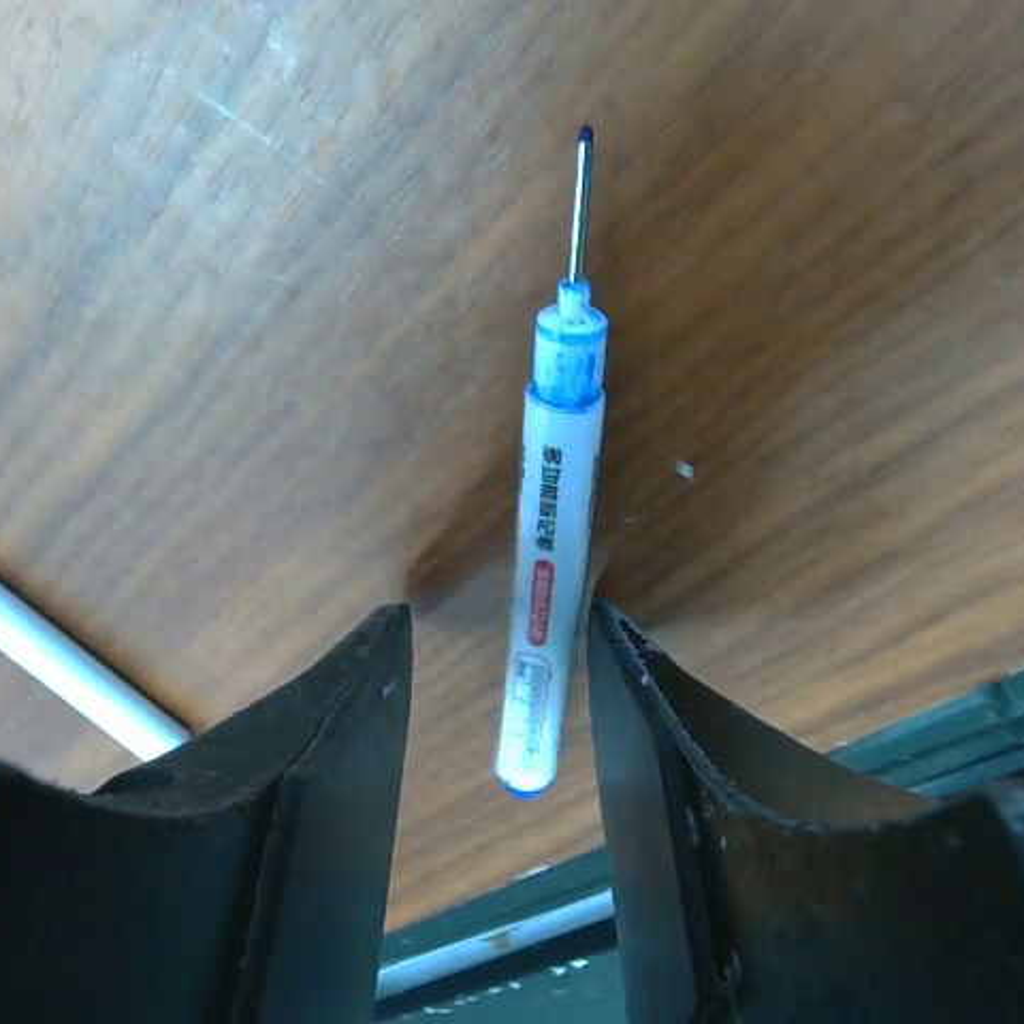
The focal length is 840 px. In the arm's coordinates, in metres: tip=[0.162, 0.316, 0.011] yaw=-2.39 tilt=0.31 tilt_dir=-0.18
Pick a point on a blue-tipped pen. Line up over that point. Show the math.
Blue-tipped pen: pixel (542, 579)
Where the gripper would land: (500, 615)
Offset right in the picture ≈ 0.009 m
Offset up in the picture ≈ 0.017 m
Picture right, in the arm's axes = (cos(yaw), sin(yaw)) = (cos(-2.39), sin(-2.39)) = (-0.731, -0.683)
Picture up, in the arm's axes = (-sin(yaw), cos(yaw)) = (0.683, -0.731)
Move = offset right * picture right + offset up * picture up = 0.009 * (-0.731, -0.683) + 0.017 * (0.683, -0.731) = (0.005, -0.019) m
Goal = tip + move = (0.162, 0.316) + (0.005, -0.019) = (0.167, 0.297) m
Distance to move = sqrt(0.005^2 + (-0.019)^2) = 0.01965 m
Lined up already (within 0.02 m)? 0.01965 < 0.02, so yes
